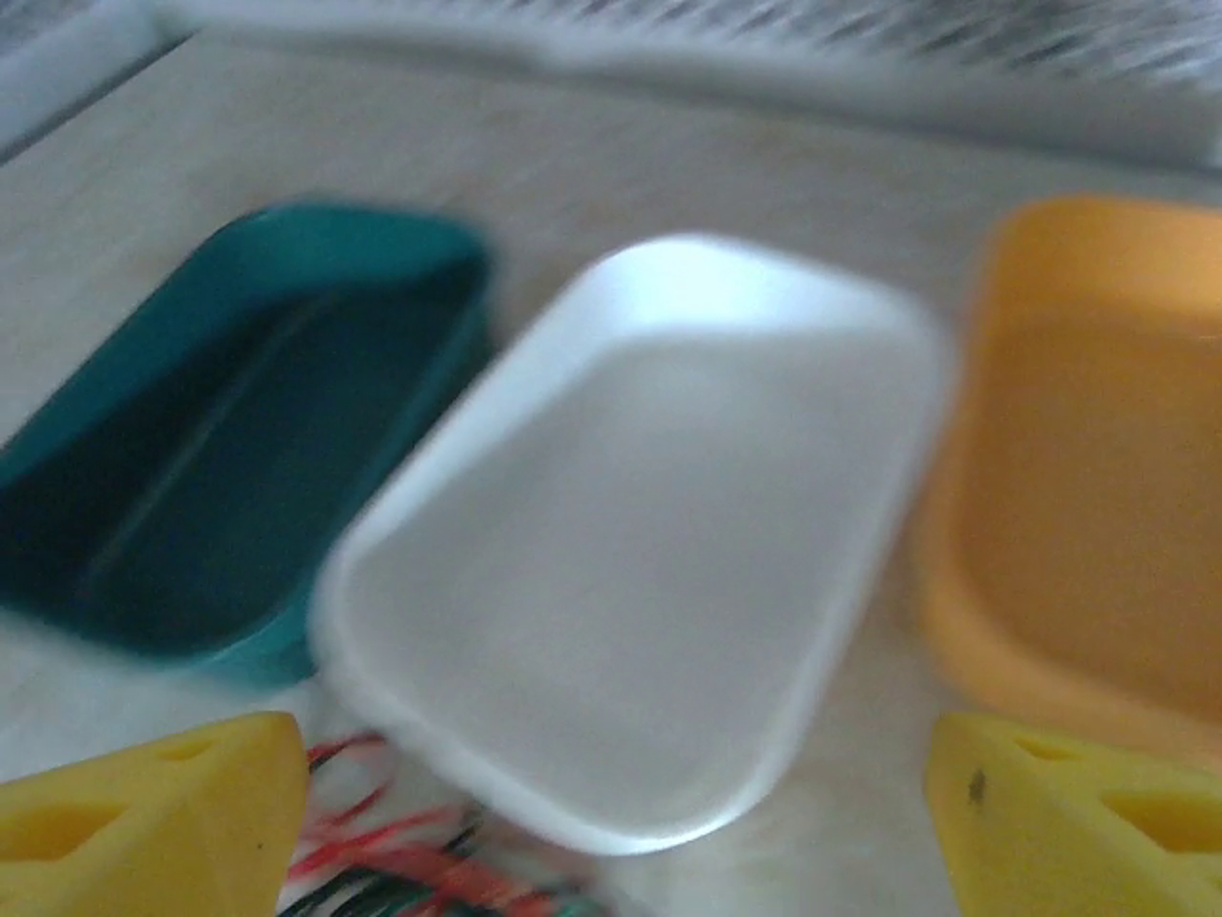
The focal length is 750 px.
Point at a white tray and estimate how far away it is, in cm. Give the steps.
Location: (650, 554)
Endpoints: (490, 806), (757, 246)
Size in the image = sqrt((757 - 490)**2 + (806 - 246)**2) = 620 px
Real size ~ 27.9 cm
Distance = focal length * real size / size in the image = 750 * 27.9 / 620 = 33.8 cm
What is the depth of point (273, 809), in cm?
8.5
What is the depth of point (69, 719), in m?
0.304
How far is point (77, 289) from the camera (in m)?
0.477
